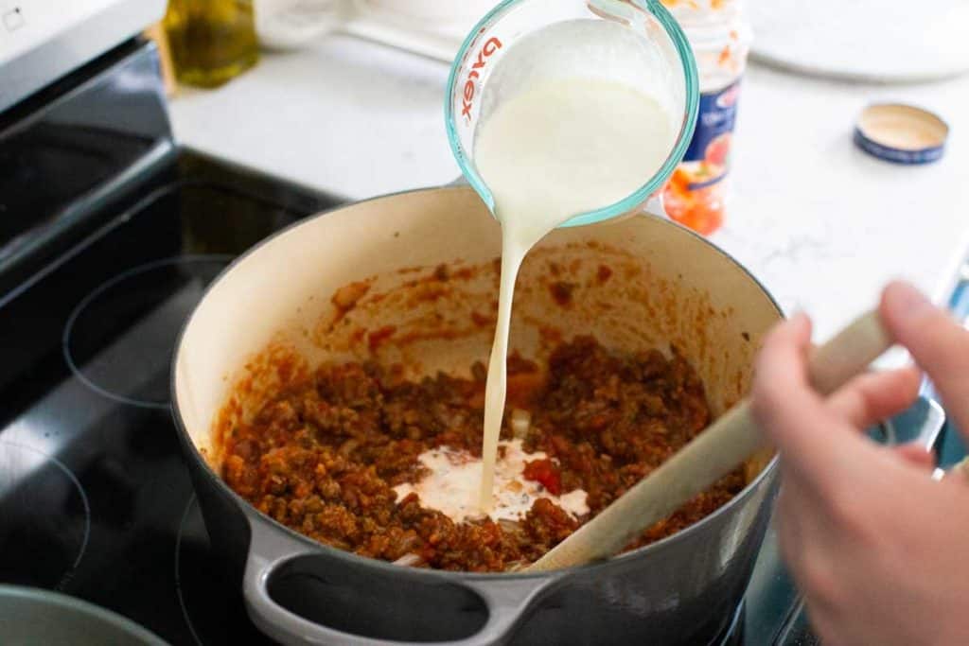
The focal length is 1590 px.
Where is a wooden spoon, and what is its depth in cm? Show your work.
Position in the image: (711, 454)
Edges: (527, 570), (882, 329)
Apparent size = √((882 − 527)² + (570 − 329)²) = 429 px
True size ≈ 17.6 cm
Distance from the camera = focal length × true size / apparent size = 1590 × 17.6 / 429 = 65.2 cm
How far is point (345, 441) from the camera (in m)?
0.887
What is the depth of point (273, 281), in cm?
85.4
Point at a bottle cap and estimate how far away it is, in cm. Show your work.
Position in the image: (901, 133)
Edges: (854, 126), (944, 140)
Apparent size = √((944 − 854)² + (140 − 126)²) = 91 px
True size ≈ 6.1 cm
Distance from the camera = focal length × true size / apparent size = 1590 × 6.1 / 91 = 106.6 cm
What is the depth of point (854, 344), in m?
0.588
